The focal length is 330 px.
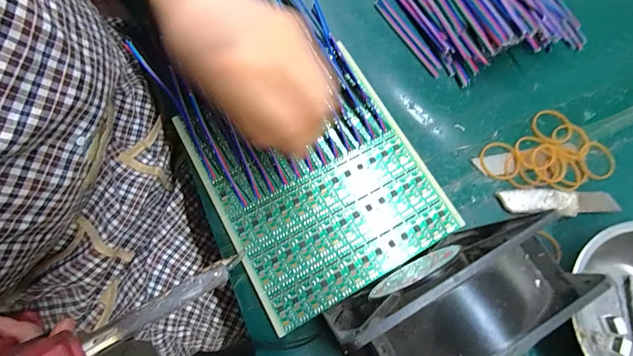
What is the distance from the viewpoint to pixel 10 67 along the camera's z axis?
0.583ft

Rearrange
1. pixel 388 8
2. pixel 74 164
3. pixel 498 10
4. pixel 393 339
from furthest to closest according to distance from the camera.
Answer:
pixel 388 8 > pixel 498 10 > pixel 74 164 > pixel 393 339

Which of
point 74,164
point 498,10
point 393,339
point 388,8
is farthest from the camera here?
point 388,8

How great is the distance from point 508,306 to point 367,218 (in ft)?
0.383

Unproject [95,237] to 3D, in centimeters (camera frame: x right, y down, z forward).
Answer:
(-20.4, 5.5, 30.0)

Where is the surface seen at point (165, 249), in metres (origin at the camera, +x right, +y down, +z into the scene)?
(-0.159, 0.075, 0.343)

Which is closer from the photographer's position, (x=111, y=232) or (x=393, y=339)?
(x=393, y=339)

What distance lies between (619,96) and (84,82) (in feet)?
1.464

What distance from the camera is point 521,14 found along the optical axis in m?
0.296

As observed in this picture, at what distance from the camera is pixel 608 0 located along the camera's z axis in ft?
1.129

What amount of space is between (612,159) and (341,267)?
259 mm

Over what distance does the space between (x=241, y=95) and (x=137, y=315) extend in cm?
13.6

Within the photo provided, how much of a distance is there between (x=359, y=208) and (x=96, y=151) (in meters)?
0.212

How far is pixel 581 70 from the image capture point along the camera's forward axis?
0.320m

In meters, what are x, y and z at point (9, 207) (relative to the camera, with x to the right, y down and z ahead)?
(-0.194, 0.019, 0.204)

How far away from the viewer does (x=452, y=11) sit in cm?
30.4

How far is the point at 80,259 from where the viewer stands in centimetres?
29.4

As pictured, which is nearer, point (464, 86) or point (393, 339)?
point (393, 339)

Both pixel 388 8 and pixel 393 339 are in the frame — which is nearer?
pixel 393 339

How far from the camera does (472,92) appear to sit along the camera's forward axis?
12.06 inches

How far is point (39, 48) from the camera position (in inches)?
7.34

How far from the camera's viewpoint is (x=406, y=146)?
0.281 meters

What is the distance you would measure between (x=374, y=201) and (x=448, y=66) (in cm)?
15.2
